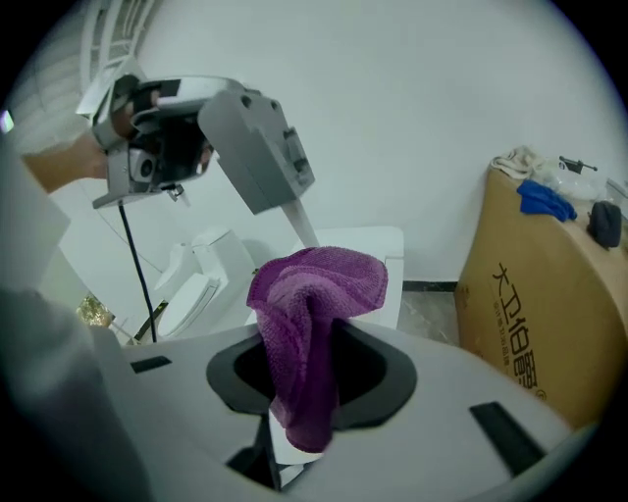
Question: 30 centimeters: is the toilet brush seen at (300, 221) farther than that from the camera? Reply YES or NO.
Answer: NO

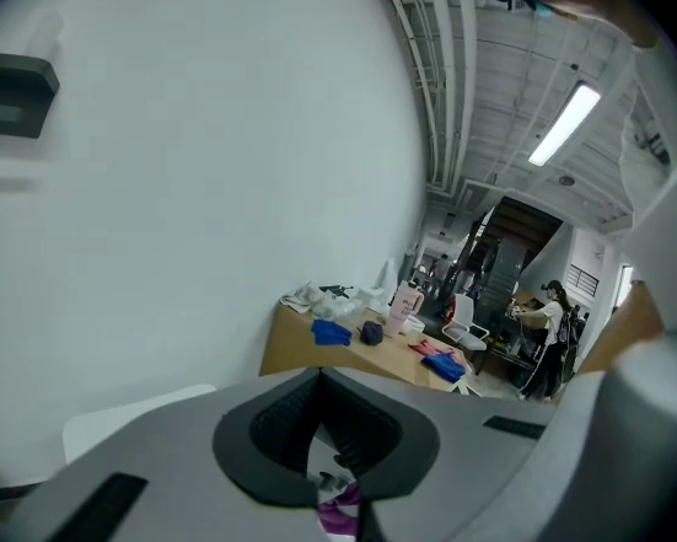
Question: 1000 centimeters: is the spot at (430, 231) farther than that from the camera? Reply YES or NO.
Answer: NO

